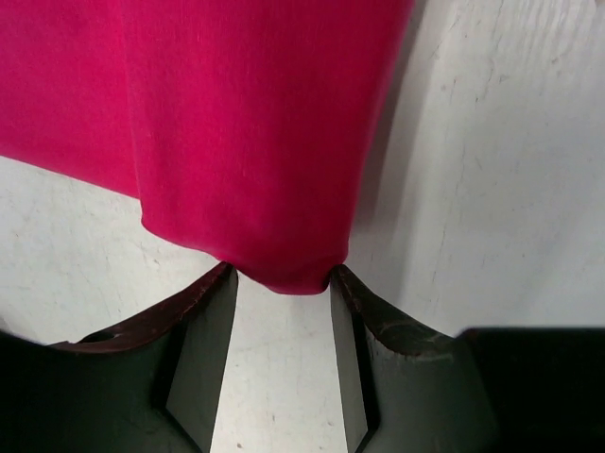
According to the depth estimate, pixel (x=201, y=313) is 10.3cm from the camera.
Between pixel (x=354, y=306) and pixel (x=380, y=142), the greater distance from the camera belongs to pixel (x=380, y=142).
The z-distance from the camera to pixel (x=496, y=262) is 15.0cm.
